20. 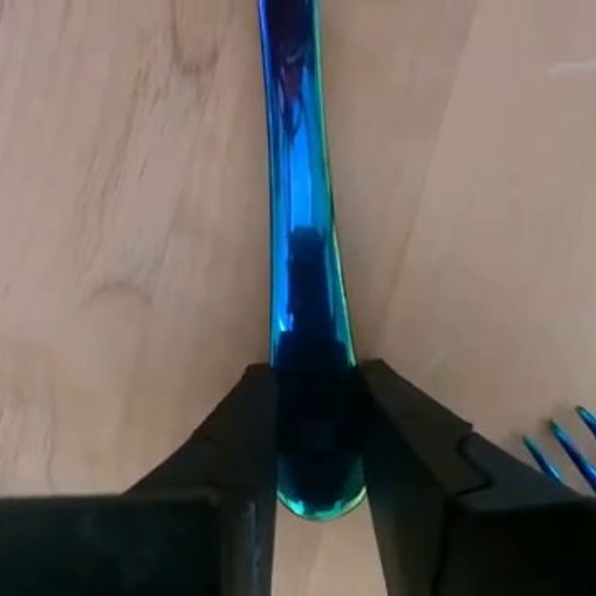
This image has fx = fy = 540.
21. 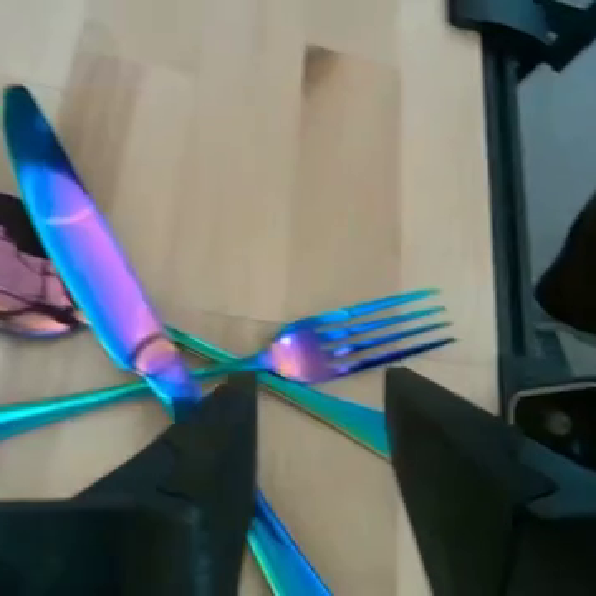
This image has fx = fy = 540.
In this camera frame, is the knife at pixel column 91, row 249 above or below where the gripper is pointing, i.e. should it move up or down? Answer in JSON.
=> {"result": "up"}
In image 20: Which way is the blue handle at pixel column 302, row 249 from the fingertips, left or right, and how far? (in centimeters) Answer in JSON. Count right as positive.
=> {"right_cm": -0.5}
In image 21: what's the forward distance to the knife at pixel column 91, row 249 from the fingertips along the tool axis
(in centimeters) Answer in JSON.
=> {"result_cm": 7.5}
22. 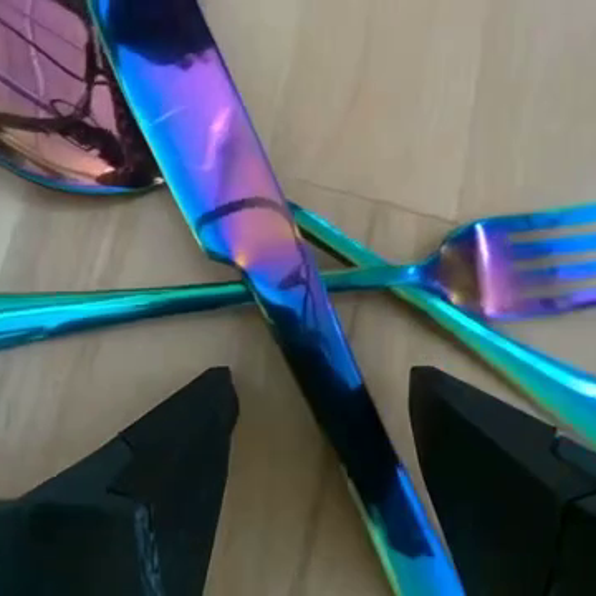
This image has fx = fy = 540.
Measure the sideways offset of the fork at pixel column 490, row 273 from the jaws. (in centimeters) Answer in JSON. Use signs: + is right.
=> {"right_cm": 3.6}
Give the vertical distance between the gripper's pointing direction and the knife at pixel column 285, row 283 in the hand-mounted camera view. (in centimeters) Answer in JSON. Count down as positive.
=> {"down_cm": -2.5}
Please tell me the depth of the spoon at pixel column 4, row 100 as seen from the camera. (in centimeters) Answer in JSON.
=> {"result_cm": 9.4}
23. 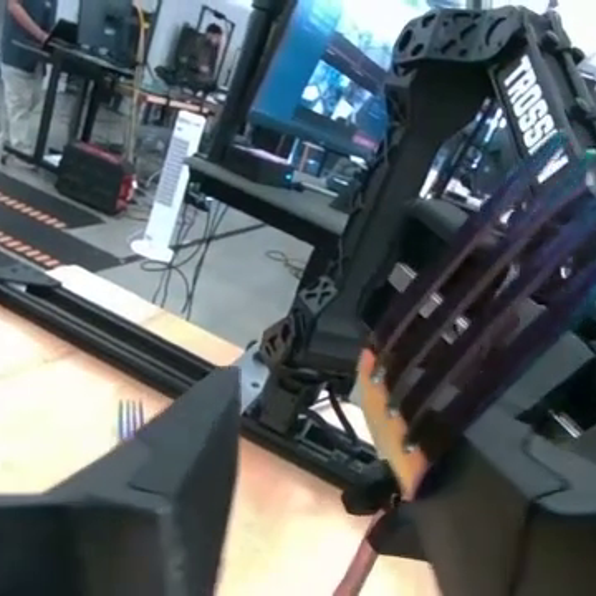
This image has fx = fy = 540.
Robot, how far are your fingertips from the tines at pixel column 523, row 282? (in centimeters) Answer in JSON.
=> {"result_cm": 4.6}
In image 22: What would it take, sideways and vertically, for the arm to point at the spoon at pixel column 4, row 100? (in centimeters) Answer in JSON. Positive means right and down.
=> {"right_cm": -5.8, "down_cm": -5.7}
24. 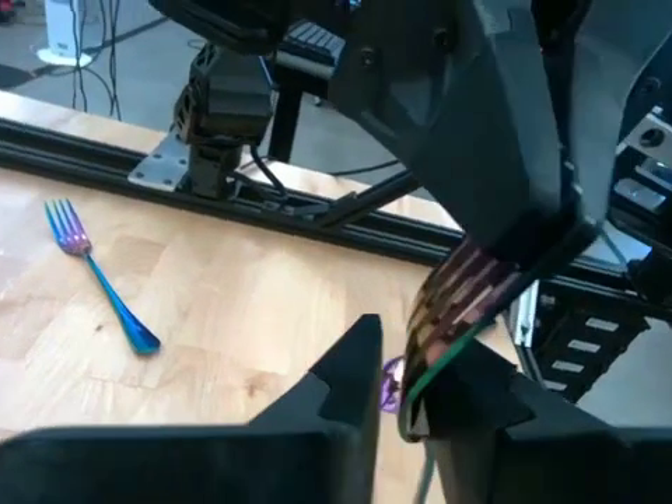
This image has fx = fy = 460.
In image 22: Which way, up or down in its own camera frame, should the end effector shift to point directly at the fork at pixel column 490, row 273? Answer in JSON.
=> {"result": "up"}
